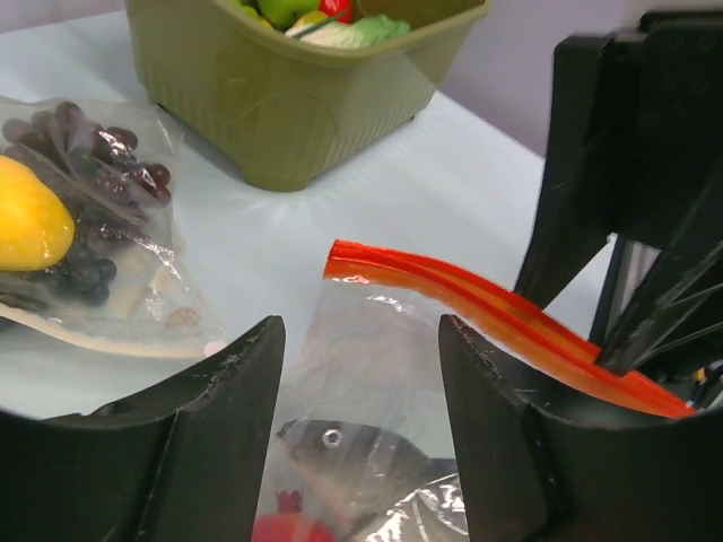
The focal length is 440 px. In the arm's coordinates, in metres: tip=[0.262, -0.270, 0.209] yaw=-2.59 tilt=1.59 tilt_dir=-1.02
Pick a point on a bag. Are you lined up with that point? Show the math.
Bag: pixel (94, 277)
Going straight down, the gripper lands at: (273, 485)
Error right in the picture ≈ -0.149 m
Error up in the picture ≈ 0.120 m
Picture right, in the arm's axes = (cos(yaw), sin(yaw)) = (cos(-2.59), sin(-2.59)) = (-0.852, -0.524)
Picture up, in the arm's axes = (-sin(yaw), cos(yaw)) = (0.524, -0.852)
Move = error right × picture right + error up × picture up = -0.149 × (-0.852, -0.524) + 0.120 × (0.524, -0.852) = (0.190, -0.024) m
Target = tip + move = (0.262, -0.270) + (0.190, -0.024) = (0.452, -0.294) m
Length of the move = √(0.190² + (-0.024)²) = 0.192 m
Lined up (within 0.02 m)? 0.192 ≥ 0.02, so no
